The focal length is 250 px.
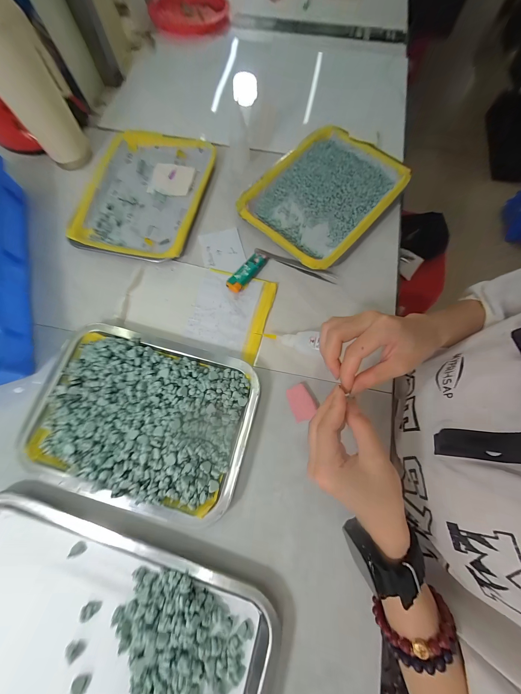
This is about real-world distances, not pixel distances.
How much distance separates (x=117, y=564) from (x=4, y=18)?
672 mm

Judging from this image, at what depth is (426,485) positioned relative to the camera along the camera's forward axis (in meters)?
0.238

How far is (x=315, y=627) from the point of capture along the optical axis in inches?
9.64

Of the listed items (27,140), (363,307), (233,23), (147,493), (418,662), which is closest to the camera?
(418,662)

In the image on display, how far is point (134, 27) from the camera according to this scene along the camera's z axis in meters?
0.625

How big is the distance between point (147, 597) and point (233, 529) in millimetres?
100

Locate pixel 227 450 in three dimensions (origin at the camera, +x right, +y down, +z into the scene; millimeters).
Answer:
(-39, 120, 284)

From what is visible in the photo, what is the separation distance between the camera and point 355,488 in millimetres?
197

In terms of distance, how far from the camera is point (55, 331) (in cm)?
35.3

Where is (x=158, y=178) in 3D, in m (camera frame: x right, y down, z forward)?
(-0.180, -0.295, 0.434)

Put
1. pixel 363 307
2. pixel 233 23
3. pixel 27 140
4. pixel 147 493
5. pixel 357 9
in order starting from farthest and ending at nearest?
1. pixel 357 9
2. pixel 233 23
3. pixel 27 140
4. pixel 363 307
5. pixel 147 493

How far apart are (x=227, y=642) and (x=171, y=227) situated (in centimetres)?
52.6

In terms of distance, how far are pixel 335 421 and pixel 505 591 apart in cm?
15.3

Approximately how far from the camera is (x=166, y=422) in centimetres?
28.8

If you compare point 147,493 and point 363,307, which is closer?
point 147,493

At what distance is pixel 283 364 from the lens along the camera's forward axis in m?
0.332

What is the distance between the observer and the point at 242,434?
0.293 metres

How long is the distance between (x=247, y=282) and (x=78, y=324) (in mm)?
255

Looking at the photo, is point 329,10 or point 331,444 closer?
point 331,444

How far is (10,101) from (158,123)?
24.11 inches

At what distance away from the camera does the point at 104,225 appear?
1.315 feet

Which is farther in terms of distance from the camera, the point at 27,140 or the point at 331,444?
the point at 27,140

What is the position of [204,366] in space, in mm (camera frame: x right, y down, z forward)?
(-74, 26, 321)
